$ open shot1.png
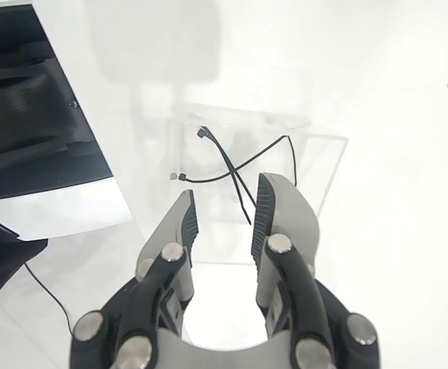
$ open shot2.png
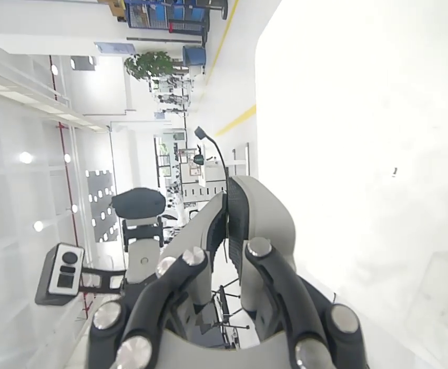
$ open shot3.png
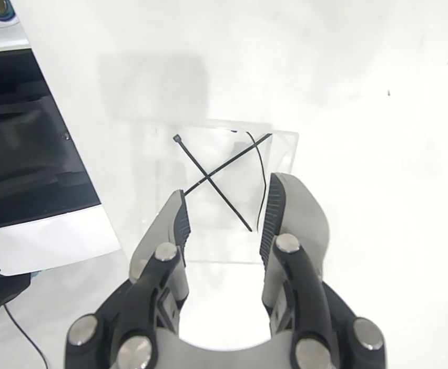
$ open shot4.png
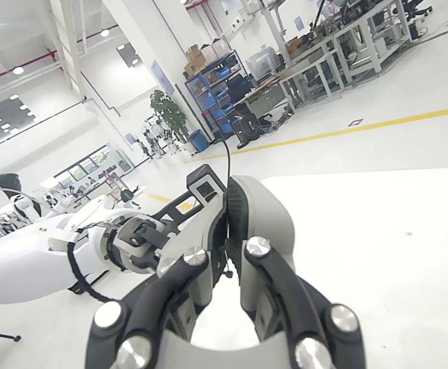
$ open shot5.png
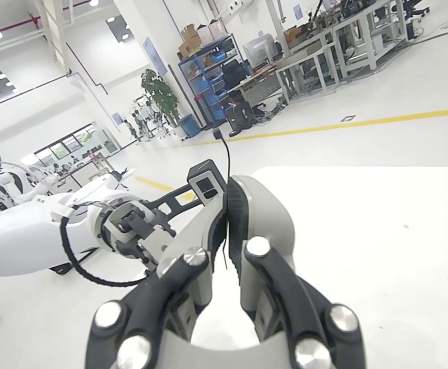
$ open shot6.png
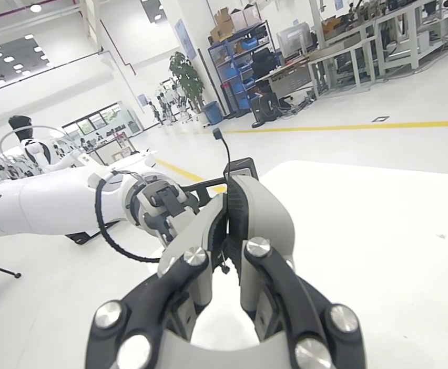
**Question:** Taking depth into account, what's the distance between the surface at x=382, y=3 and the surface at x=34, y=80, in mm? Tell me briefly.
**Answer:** Approximately 7337 mm.

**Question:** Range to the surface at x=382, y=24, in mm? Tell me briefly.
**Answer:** Estimated at 3339 mm.

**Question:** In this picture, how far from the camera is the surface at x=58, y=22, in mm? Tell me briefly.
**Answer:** 6052 mm from the camera.

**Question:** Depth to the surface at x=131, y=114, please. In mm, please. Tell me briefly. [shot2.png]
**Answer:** About 6731 mm.

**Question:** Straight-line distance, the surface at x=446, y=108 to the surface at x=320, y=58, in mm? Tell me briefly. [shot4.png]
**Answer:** Somewhere around 2187 mm.

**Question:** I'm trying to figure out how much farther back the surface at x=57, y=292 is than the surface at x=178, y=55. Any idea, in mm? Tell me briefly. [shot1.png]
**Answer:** Around 991 mm deeper.

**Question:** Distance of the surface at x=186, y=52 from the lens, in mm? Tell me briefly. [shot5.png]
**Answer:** That's 4460 mm.

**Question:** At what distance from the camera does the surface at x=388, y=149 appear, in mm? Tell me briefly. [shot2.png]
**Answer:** The camera is 284 mm from the surface at x=388, y=149.

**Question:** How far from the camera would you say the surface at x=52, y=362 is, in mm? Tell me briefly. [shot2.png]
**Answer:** Its depth is about 5204 mm.

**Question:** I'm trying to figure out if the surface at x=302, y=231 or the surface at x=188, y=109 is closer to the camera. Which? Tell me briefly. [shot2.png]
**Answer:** The surface at x=302, y=231 is nearer.

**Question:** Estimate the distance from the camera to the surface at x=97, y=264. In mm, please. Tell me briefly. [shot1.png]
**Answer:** 1066 mm, roughly.

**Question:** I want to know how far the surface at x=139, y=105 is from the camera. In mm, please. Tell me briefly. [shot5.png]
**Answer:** The depth is 6201 mm.

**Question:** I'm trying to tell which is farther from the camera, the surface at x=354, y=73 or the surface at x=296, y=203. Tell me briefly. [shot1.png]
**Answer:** Probably the surface at x=354, y=73.

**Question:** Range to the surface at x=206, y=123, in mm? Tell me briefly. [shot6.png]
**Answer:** It's about 5558 mm away.

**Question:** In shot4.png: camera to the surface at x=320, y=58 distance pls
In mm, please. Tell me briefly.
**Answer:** Depth: 3563 mm.

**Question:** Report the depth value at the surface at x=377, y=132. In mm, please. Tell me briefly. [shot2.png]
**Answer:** That's 299 mm.

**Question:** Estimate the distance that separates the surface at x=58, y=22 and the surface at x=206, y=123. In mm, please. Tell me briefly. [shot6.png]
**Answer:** ~4614 mm

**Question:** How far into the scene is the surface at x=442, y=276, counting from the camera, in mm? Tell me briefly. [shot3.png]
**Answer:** It's 235 mm away.

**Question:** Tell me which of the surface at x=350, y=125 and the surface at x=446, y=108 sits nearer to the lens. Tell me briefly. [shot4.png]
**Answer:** The surface at x=446, y=108 is the nearer one.

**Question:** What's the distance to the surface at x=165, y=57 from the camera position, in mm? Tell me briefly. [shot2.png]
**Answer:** Roughly 4902 mm.

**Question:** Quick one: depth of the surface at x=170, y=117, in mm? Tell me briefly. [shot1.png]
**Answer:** I'd estimate 153 mm.

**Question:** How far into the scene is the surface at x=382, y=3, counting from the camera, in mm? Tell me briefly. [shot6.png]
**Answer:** I'd say 3264 mm.

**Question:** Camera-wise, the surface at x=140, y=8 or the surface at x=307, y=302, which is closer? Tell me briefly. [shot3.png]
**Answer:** the surface at x=307, y=302

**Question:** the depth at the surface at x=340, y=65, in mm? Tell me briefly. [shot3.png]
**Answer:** The depth is 167 mm.

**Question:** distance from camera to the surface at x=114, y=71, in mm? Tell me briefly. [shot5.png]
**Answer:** That's 6354 mm.

